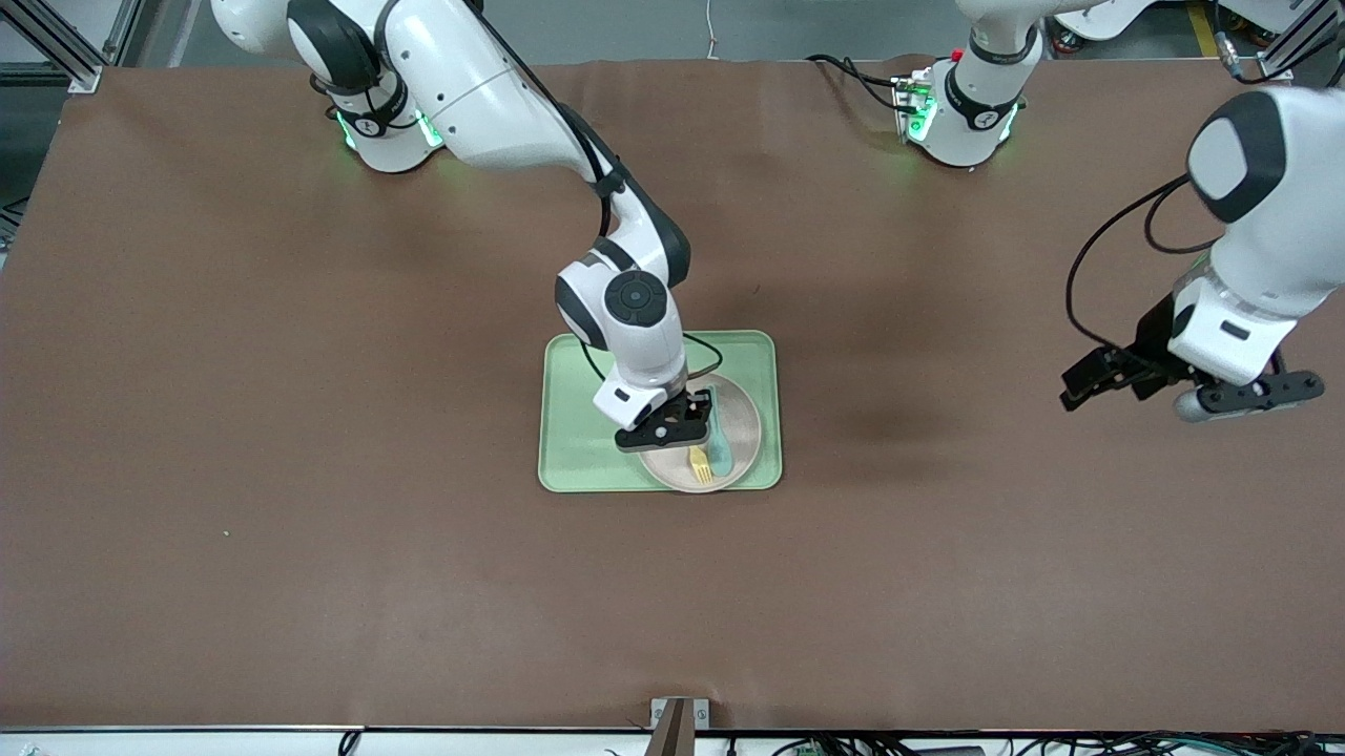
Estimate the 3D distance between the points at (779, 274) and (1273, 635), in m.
0.895
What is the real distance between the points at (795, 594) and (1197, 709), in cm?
56.2
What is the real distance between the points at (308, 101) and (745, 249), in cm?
91.8
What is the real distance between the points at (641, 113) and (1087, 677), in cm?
118.7
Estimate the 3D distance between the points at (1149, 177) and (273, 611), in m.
1.651
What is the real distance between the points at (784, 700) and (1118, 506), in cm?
59.0
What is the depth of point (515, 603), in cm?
102.8
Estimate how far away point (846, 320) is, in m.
1.181
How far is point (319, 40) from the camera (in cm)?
70.6
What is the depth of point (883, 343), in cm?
116.3
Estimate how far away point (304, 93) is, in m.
1.375
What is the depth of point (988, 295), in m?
1.191
